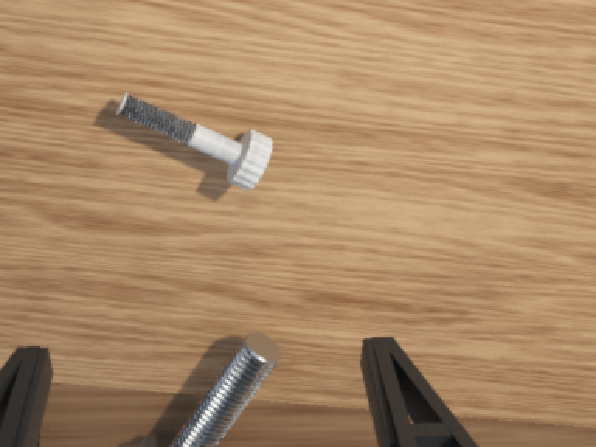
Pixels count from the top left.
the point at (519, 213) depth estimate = 29.2 cm
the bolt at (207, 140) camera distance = 24.9 cm
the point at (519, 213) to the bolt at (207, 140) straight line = 12.1 cm
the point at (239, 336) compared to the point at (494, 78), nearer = the point at (494, 78)
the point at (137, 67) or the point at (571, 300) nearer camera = the point at (137, 67)
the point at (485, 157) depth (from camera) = 27.8 cm
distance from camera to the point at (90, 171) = 26.6 cm
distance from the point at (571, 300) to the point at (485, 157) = 8.0 cm
